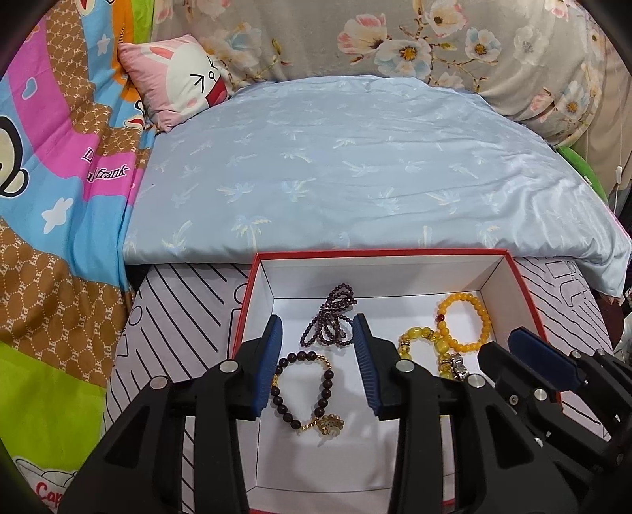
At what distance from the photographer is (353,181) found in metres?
0.29

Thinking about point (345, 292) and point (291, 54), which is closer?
point (345, 292)

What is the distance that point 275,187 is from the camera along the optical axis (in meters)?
0.29

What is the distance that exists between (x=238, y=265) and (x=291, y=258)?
0.10 meters

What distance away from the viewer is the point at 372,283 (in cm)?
20.9

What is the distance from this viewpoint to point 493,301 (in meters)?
0.20

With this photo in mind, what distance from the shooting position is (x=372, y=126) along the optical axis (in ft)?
1.41

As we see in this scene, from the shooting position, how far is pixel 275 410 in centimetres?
16.1

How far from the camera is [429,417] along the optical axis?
0.05 meters

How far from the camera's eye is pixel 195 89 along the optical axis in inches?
21.17

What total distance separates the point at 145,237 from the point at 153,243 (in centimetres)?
2.3

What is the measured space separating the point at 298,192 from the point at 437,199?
172 mm

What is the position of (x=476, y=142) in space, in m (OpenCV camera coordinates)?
(0.357, -0.254, 0.411)

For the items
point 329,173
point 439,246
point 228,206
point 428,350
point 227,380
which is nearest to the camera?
point 227,380

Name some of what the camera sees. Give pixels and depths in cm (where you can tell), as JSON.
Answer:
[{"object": "purple bead strand", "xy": [330, 316]}, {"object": "dark bead bracelet", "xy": [326, 390]}, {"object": "pale blue quilt", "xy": [356, 166], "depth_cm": 31.9}, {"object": "colourful cartoon blanket", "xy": [59, 178]}, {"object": "pink rabbit pillow", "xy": [178, 87], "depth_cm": 48.5}, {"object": "red box", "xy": [379, 253], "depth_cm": 18.5}]

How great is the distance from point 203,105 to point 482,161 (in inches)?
30.03

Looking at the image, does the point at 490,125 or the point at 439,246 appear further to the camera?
the point at 490,125

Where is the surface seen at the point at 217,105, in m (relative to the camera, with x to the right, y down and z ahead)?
(-0.321, -0.489, 0.630)
